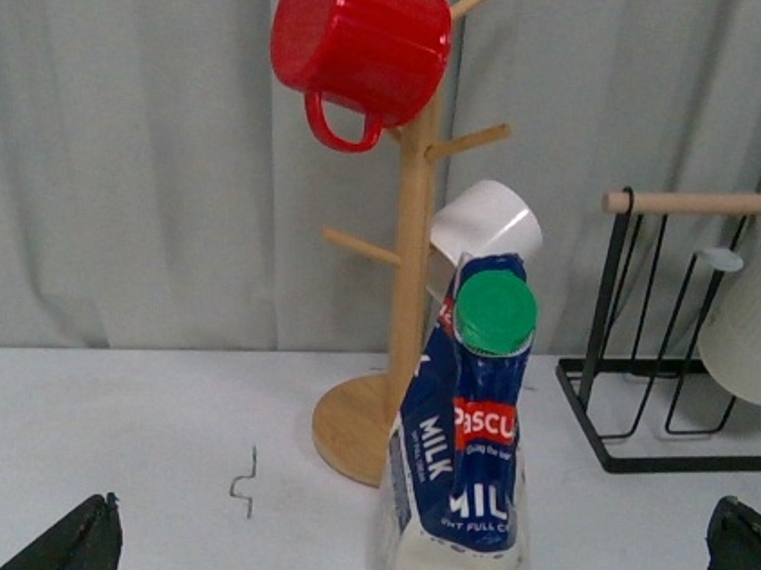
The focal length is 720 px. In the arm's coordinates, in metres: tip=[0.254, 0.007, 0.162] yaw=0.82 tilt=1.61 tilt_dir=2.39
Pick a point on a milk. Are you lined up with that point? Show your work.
Milk: pixel (460, 504)
Going straight down, the gripper lands: below the image
Error right in the image: about 0.044 m
Error up in the image: about 0.138 m
Image right, in the arm's axes = (cos(yaw), sin(yaw)) = (cos(0.82), sin(0.82)) = (0.682, 0.731)
Image up, in the arm's axes = (-sin(yaw), cos(yaw)) = (-0.731, 0.682)
Move = error right * image right + error up * image up = 0.044 * (0.682, 0.731) + 0.138 * (-0.731, 0.682) = (-0.071, 0.126) m
Target = tip + move = (0.254, 0.007) + (-0.071, 0.126) = (0.183, 0.133) m
Length of the move = sqrt((-0.071)^2 + 0.126^2) = 0.145 m
Lined up (within 0.02 m)? 0.145 >= 0.02, so no
